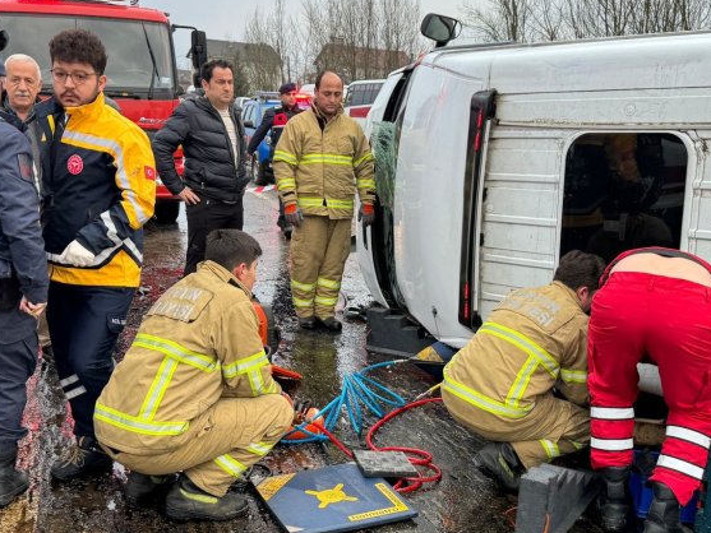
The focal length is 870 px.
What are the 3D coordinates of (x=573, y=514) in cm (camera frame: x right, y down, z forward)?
(93, 106, 359)

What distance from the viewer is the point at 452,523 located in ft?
12.1

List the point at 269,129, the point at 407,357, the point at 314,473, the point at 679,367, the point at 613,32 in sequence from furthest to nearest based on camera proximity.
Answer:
the point at 613,32 > the point at 269,129 > the point at 407,357 > the point at 314,473 > the point at 679,367

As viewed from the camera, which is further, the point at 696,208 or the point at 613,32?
the point at 613,32

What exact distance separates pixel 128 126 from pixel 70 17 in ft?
25.7

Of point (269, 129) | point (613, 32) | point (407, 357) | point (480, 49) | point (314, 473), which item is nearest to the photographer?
point (314, 473)

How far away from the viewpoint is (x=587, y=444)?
159 inches

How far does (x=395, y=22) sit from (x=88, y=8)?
27804 mm

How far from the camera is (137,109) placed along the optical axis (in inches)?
438

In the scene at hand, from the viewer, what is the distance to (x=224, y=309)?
3.59 m

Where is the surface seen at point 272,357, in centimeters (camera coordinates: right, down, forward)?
(-58, 65, 611)

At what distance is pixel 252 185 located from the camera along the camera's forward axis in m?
21.3

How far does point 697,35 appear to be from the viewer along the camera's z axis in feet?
12.7

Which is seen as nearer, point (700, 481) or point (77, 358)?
point (700, 481)

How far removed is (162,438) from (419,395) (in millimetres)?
2209

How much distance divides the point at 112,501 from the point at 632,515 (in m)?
2.30

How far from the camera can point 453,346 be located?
5069 mm

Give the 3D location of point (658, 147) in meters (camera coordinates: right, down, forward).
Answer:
(1.39, -0.54, 3.98)

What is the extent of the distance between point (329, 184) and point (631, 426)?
141 inches

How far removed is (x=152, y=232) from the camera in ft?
39.9

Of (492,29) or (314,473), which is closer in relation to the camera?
(314,473)

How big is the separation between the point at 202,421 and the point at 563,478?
1511mm

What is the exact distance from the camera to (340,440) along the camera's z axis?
4624mm
